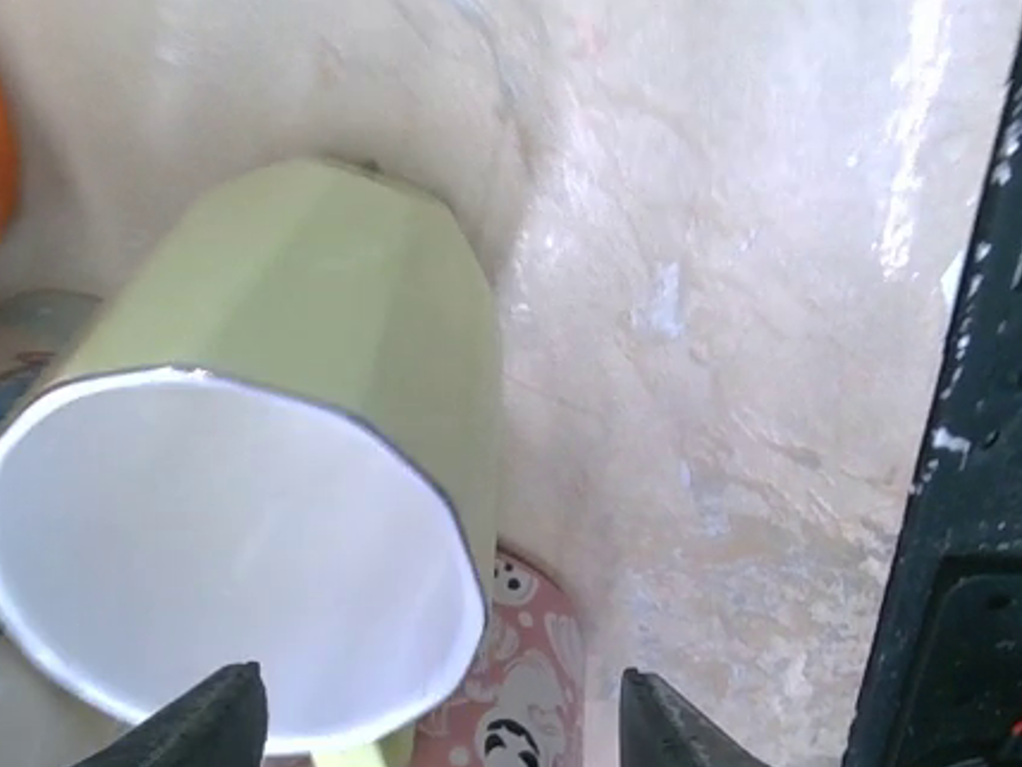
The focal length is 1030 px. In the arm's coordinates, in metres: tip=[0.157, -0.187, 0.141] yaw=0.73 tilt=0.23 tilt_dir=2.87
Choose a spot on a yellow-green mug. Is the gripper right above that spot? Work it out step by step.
Yellow-green mug: at (230, 488)
Where the gripper would land: (460, 599)
Gap right in the image ≈ -0.044 m
Gap up in the image ≈ 0.003 m
Image right, in the arm's axes = (cos(yaw), sin(yaw)) = (cos(0.73), sin(0.73)) = (0.745, 0.667)
Image up, in the arm's axes = (-sin(yaw), cos(yaw)) = (-0.667, 0.745)
Move = gap right × image right + gap up × image up = -0.044 × (0.745, 0.667) + 0.003 × (-0.667, 0.745) = (-0.035, -0.027) m
New position = tip + move = (0.157, -0.187) + (-0.035, -0.027) = (0.122, -0.214) m
Distance to move = √((-0.035)² + (-0.027)²) = 0.044 m
Lined up (within 0.02 m)? 0.044 ≥ 0.02, so no
